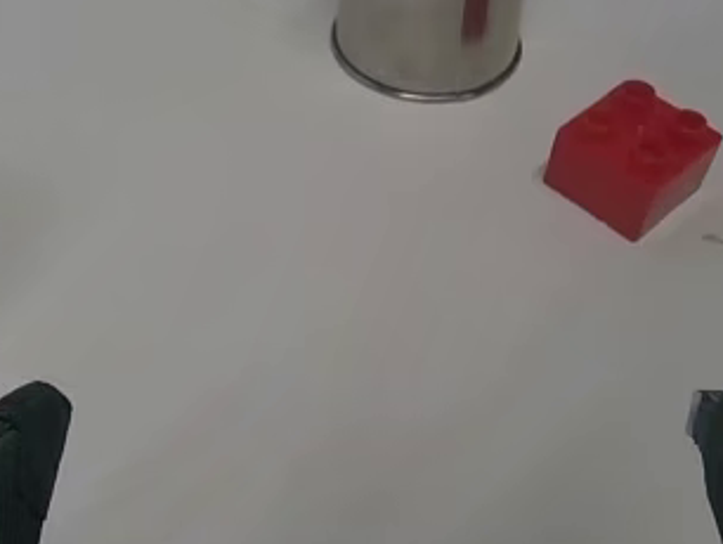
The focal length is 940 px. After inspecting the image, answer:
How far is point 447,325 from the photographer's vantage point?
0.754 ft

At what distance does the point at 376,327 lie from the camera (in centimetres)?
22.8

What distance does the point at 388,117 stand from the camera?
0.28 m

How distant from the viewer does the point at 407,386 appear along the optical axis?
0.22 m

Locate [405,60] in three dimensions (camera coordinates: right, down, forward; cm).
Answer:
(1.2, -6.0, 27.4)

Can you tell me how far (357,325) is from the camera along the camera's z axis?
0.750 ft

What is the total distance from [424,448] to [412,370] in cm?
2.2

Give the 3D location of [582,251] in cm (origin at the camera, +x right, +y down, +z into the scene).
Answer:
(5.7, -0.5, 24.8)

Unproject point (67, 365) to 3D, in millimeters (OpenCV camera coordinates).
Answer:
(-70, 22, 217)

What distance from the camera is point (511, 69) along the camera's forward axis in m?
0.29

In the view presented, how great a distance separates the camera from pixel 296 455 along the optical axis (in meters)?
0.20

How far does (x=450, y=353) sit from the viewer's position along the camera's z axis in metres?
0.22

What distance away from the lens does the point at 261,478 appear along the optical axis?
0.653 ft
